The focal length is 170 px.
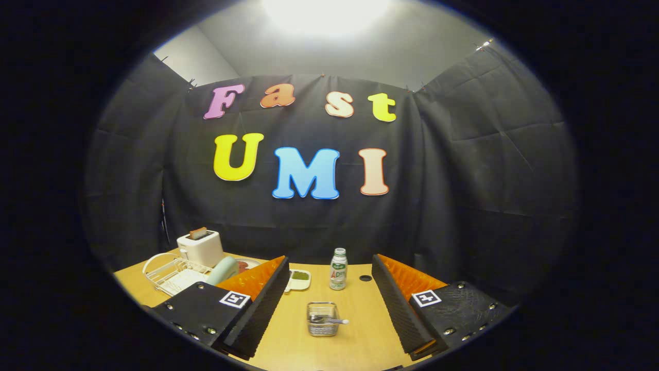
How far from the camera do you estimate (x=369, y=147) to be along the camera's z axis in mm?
943

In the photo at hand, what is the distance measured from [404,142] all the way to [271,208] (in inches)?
35.72

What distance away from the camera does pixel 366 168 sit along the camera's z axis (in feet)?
3.059

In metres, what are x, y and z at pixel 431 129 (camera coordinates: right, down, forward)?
(0.607, -0.450, 0.865)

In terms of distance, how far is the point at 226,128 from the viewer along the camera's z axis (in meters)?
0.814

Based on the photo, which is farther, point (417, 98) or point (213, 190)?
point (417, 98)

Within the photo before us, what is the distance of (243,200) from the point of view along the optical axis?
0.823m

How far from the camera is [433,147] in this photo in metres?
0.856

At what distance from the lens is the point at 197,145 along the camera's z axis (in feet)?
2.530

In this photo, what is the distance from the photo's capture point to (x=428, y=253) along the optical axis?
0.789 meters

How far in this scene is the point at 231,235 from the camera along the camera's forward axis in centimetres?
79.9

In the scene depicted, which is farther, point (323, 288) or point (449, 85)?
point (449, 85)

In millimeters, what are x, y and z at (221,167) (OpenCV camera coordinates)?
(-654, -161, 805)

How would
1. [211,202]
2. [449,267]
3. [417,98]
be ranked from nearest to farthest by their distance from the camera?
[449,267], [211,202], [417,98]

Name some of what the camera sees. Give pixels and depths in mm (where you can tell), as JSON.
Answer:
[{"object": "small white dish", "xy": [299, 278], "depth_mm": 589}, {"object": "small wire basket", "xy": [322, 320]}, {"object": "reddish plate", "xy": [250, 265]}, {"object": "white toaster", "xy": [201, 247], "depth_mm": 474}, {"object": "small bottle", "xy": [338, 268], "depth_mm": 512}, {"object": "white dish rack", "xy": [170, 273]}]

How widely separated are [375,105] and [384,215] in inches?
31.84

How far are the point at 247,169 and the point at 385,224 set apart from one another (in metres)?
0.855

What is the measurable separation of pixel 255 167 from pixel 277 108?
438 millimetres
